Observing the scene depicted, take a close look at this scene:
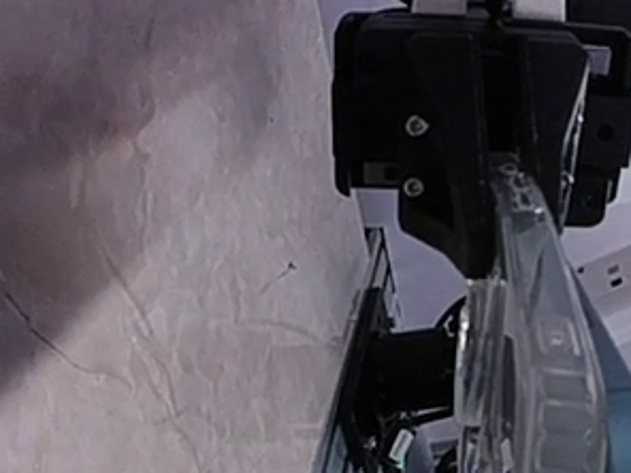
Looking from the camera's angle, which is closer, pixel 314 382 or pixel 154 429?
pixel 154 429

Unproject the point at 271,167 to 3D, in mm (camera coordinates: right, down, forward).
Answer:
(-25, -39, 429)

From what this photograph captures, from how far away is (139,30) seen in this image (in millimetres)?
278

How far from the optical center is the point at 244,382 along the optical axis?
0.335 m

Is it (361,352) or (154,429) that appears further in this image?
(361,352)

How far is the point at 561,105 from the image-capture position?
0.645 feet

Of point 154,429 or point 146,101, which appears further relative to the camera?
point 146,101

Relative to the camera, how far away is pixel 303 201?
490mm

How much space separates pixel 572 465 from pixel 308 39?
50.9 cm

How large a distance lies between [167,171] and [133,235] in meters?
0.042

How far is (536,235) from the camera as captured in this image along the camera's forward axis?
12.7 centimetres

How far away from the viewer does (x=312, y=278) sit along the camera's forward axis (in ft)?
1.579

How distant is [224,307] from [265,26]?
0.203 m

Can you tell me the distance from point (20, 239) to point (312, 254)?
1.017 ft

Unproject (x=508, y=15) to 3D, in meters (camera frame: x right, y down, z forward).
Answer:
(0.062, -0.074, 0.236)

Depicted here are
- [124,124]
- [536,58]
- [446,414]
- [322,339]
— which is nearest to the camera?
[536,58]

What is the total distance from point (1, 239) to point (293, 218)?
280mm

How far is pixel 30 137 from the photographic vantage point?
0.665 feet

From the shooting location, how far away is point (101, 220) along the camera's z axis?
236 mm

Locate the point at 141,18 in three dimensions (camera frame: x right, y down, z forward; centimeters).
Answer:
(-7.0, -8.4, 28.3)

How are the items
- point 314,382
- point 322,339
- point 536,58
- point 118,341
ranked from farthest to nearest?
point 322,339
point 314,382
point 118,341
point 536,58

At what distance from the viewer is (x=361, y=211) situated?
0.686m

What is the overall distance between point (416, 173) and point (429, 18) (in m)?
0.051
